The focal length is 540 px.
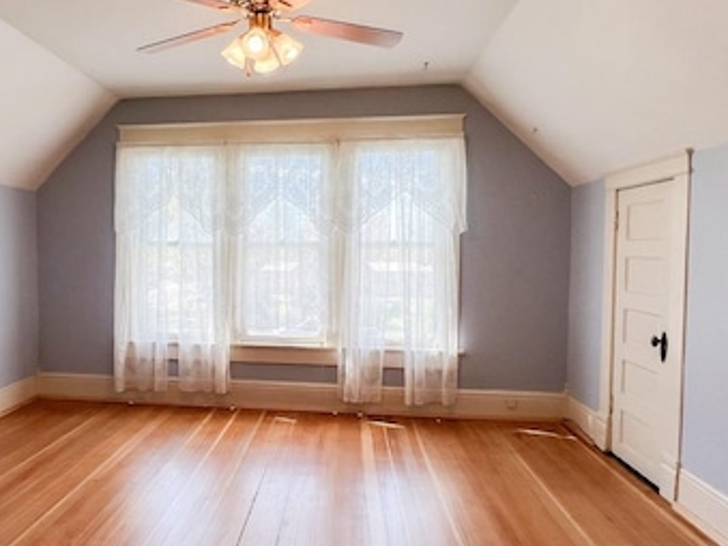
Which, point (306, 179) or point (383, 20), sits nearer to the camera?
point (383, 20)

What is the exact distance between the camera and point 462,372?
15.2 ft

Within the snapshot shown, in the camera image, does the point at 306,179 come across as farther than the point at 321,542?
Yes

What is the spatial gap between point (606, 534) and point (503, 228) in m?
2.35

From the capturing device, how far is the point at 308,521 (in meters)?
2.75

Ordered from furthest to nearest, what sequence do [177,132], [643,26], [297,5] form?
[177,132], [643,26], [297,5]

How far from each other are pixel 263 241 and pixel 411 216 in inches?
48.0

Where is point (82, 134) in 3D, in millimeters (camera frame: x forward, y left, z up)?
(4359, 2487, 1224)

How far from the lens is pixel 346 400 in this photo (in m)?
4.50

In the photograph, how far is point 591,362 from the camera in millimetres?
4318

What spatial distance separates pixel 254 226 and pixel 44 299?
81.7 inches

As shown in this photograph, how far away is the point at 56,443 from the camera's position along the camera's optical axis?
11.3ft

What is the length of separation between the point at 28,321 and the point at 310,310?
99.4 inches

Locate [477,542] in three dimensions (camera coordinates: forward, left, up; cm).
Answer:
(271, -49, -126)

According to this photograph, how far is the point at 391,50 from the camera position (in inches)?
144

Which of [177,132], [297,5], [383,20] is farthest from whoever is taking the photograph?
[177,132]

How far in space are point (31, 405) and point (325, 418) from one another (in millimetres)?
2564

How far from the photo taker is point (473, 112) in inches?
180

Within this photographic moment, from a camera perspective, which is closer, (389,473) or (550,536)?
(550,536)

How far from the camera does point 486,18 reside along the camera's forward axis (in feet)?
10.8

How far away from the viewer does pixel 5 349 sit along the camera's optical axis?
13.2 feet

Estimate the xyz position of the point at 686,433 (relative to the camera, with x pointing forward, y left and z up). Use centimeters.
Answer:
(325, -162, -84)

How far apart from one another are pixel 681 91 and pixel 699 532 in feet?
6.89
